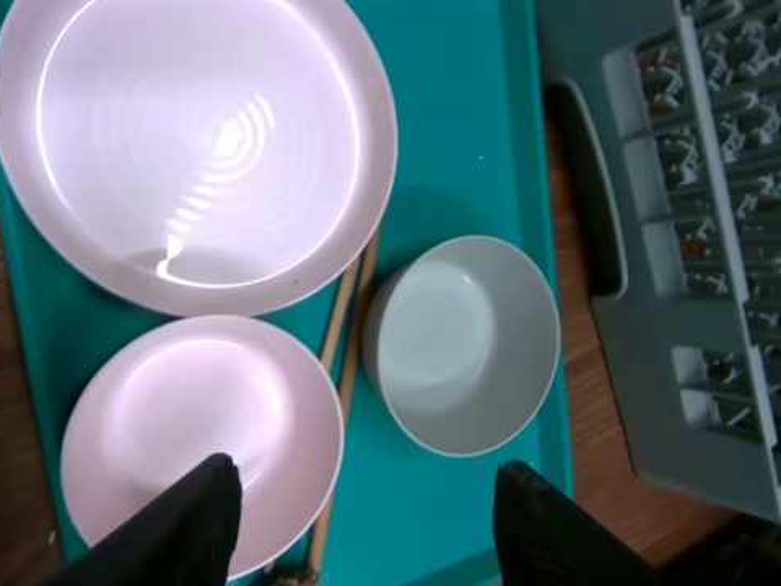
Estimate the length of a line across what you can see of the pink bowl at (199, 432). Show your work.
True span ≈ 11.9 cm
Edge pixels: (74, 408), (338, 472)
Span in the image = √((338 - 74)² + (472 - 408)²) = 272 px
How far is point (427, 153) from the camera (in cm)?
32.0
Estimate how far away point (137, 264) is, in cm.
25.2
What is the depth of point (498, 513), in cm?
9.5
